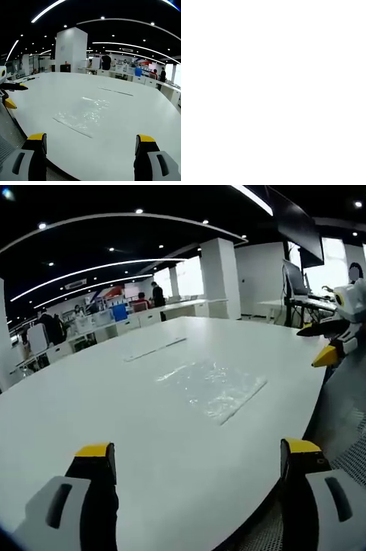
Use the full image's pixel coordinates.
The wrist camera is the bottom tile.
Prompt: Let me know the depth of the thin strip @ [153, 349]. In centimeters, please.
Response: Maybe 68.1 cm.

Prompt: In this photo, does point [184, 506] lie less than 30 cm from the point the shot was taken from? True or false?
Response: true

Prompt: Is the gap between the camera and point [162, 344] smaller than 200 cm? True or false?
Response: true

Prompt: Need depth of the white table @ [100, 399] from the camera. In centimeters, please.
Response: 38.6 cm or so.

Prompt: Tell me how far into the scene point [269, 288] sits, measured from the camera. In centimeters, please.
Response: 380.2 cm or so.

